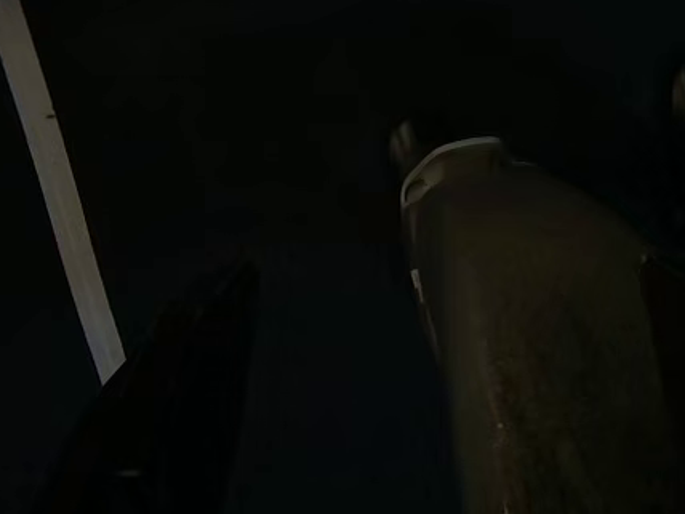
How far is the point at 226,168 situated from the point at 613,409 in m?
0.476

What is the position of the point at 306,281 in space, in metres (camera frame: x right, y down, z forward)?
(-0.030, 0.020, 0.572)

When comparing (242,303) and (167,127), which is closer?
(242,303)

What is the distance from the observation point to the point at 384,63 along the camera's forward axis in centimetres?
51.3

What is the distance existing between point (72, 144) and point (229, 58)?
0.493 feet

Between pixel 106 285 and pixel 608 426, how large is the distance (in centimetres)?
54.5

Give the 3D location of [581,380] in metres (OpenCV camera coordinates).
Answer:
(0.039, 0.020, 0.102)

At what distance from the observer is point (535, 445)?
0.101 metres

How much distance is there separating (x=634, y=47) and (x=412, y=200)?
0.354 meters

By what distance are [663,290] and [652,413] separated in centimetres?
1.9

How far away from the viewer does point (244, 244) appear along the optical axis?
1.853 feet

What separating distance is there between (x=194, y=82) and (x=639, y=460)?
19.48 inches

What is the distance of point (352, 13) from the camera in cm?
50.3

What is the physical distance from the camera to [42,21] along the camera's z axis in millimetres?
517

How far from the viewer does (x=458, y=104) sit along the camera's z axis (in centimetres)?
52.0

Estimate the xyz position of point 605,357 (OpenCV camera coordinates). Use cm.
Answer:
(4.3, 1.6, 10.1)

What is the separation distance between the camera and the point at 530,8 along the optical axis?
1.628 feet

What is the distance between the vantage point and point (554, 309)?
0.400 feet

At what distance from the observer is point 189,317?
0.278 ft
